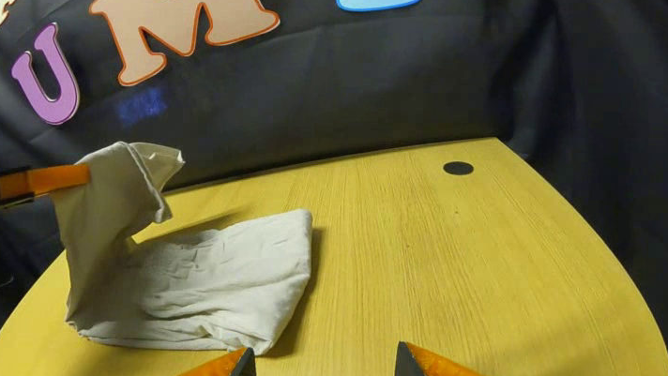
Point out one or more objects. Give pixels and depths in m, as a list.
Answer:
- cream trousers (205, 281): 0.339 m

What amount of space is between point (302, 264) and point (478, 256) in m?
0.21

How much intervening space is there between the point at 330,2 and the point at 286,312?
1.930ft

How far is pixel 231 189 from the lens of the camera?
653 millimetres

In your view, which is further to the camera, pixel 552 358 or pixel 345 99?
pixel 345 99

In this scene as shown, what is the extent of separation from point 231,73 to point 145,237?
43.3cm

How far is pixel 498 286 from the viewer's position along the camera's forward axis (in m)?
0.27

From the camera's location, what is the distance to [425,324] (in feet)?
0.83

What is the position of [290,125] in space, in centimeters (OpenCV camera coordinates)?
(-9.1, -15.4, 63.3)

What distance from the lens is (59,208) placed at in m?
0.24

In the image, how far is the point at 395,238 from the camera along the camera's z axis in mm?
383

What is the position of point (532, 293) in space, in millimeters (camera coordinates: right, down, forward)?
(211, 115, 250)

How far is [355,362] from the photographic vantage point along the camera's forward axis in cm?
22.9

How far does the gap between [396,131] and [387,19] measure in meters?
0.28

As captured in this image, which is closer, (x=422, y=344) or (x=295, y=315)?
(x=422, y=344)

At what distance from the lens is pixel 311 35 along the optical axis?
521mm

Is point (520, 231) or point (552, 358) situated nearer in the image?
point (552, 358)

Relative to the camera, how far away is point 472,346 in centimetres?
21.6
